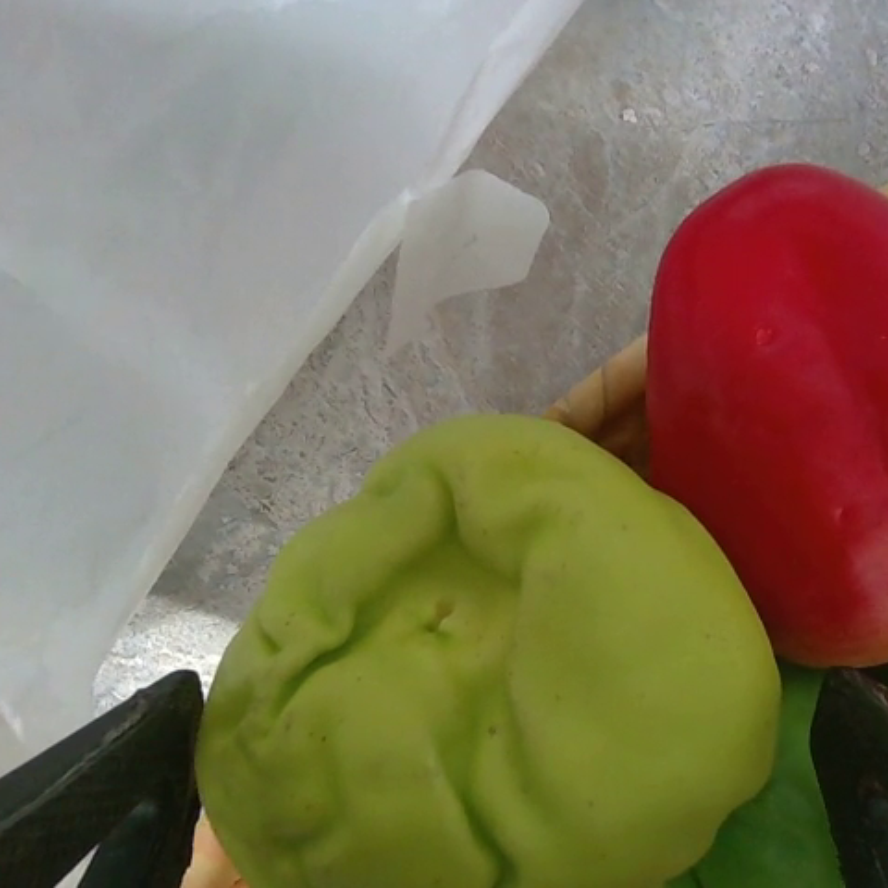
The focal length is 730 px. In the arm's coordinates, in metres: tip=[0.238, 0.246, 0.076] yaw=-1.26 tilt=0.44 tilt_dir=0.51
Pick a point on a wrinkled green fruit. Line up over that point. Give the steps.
Wrinkled green fruit: at (491, 685)
Spot straight below the gripper: (512, 709)
Offset right in the image ~ -0.001 m
Offset up in the image ~ 0.010 m
Image right, in the arm's axes = (cos(yaw), sin(yaw)) = (cos(-1.26), sin(-1.26)) = (0.306, -0.952)
Image up, in the arm's axes = (-sin(yaw), cos(yaw)) = (0.952, 0.306)
Move = offset right * image right + offset up * image up = -0.001 * (0.306, -0.952) + 0.010 * (0.952, 0.306) = (0.009, 0.004) m
Goal = tip + move = (0.238, 0.246) + (0.009, 0.004) = (0.247, 0.250) m
Length of the move = sqrt(0.009**2 + 0.004**2) = 0.010 m
Lined up before the move (within 0.02 m)? 0.010 < 0.02, so yes
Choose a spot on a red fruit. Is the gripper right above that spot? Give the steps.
Red fruit: at (844, 406)
Spot straight below the gripper: (512, 709)
Offset right in the image ~ 0.042 m
Offset up in the image ~ 0.040 m
Image right, in the arm's axes = (cos(yaw), sin(yaw)) = (cos(-1.26), sin(-1.26)) = (0.306, -0.952)
Image up, in the arm's axes = (-sin(yaw), cos(yaw)) = (0.952, 0.306)
Move = offset right * image right + offset up * image up = 0.042 * (0.306, -0.952) + 0.040 * (0.952, 0.306) = (0.051, -0.028) m
Goal = tip + move = (0.238, 0.246) + (0.051, -0.028) = (0.289, 0.218) m
Length of the move = sqrt(0.051**2 + (-0.028)**2) = 0.058 m
Lined up (within 0.02 m)? 0.058 >= 0.02, so no
